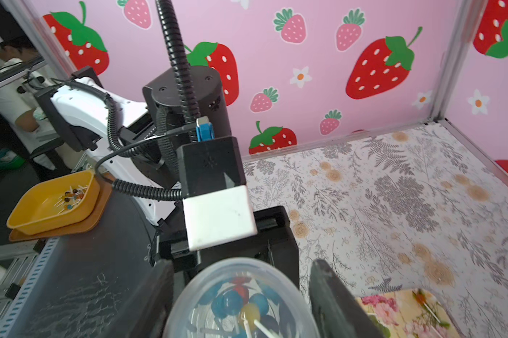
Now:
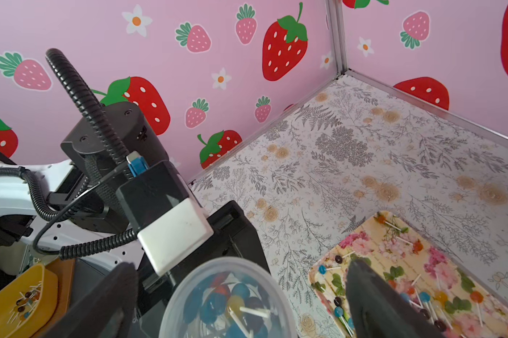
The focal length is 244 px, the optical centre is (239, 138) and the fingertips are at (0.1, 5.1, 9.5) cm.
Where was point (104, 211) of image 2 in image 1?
[159, 163]
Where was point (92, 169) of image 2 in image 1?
[161, 120]
